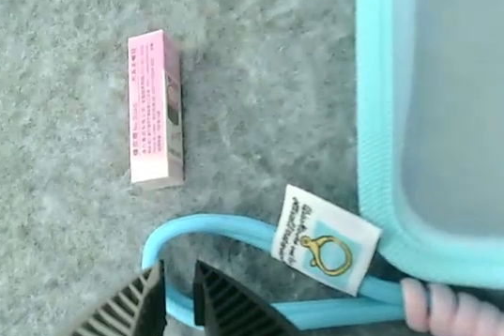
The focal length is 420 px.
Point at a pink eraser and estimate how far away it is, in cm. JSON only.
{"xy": [154, 122], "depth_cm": 14.9}
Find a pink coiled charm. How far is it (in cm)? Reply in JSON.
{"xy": [457, 312], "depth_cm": 11.0}
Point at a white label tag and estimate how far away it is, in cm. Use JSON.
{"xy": [326, 249], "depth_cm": 12.3}
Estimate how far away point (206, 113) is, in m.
0.157
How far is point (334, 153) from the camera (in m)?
0.139
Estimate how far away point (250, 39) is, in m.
0.155
